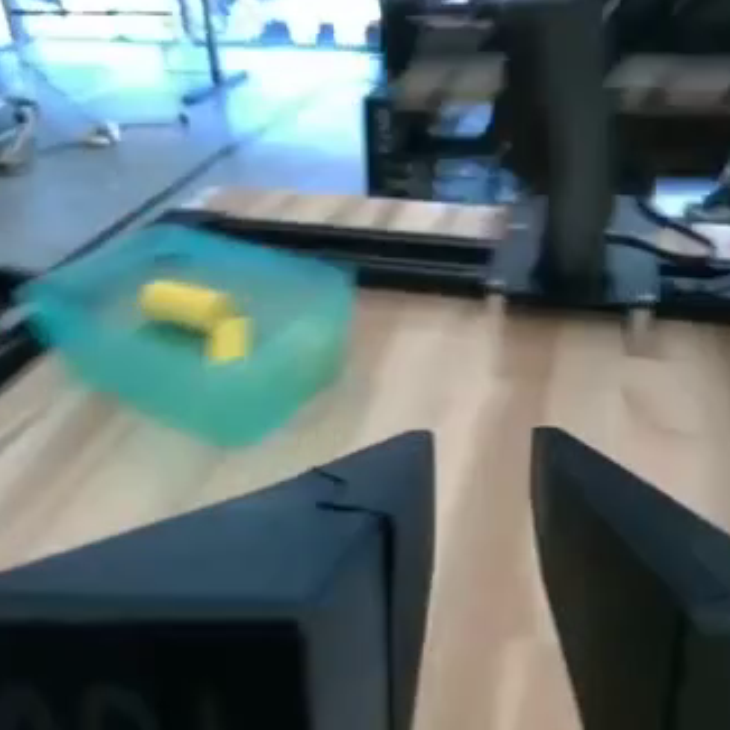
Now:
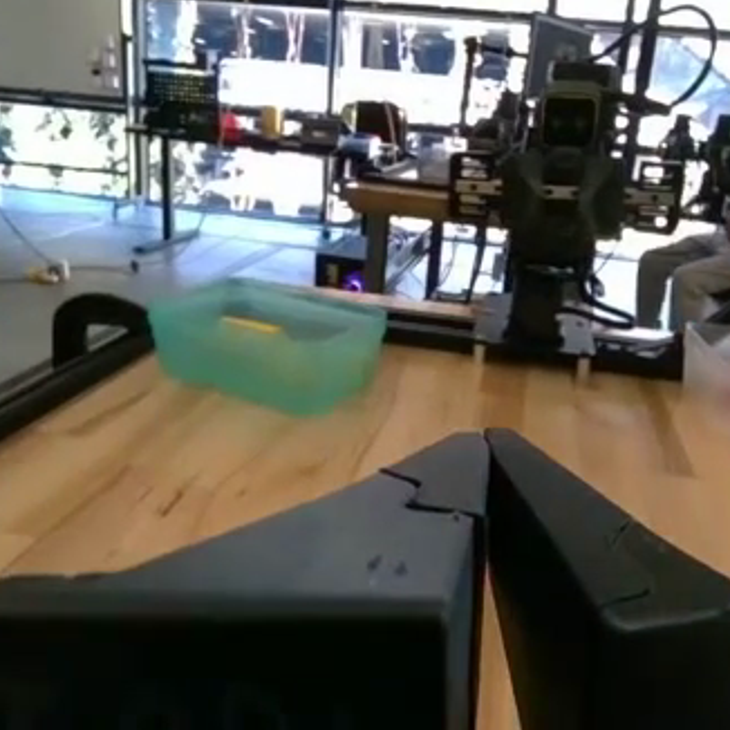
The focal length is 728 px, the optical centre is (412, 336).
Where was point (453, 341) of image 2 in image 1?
[461, 285]
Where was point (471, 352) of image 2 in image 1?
[485, 303]
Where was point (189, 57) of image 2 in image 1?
out of view
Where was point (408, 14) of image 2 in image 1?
out of view
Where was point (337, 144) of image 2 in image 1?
out of view
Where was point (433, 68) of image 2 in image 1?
out of view
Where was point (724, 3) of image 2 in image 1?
out of view
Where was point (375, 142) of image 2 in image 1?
out of view
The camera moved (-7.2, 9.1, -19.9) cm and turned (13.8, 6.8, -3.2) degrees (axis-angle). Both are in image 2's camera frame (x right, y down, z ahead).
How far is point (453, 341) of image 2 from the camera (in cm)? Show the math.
In image 1: (461, 285)
Lens distortion: small
With the camera's turn undone = (461, 285) rotated by (-13.8, -6.8, 3.2) degrees = (372, 462)
Disparity in y = 462 − 341 = 121 px
Pixels from centre = 462 − 336 = 126 px
Depth = (focal length × move down − pixels from centre × move ahead) ÷ disparity = (728 × 9.1 − 126 × (-19.9)) ÷ 121 = (6624.8 − (-2507.4)) ÷ 121 = 9132.2 ÷ 121 = 75.5 cm
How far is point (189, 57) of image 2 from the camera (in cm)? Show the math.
In image 1: out of view, so can't triangulate
Depth ≈ 412.8 cm
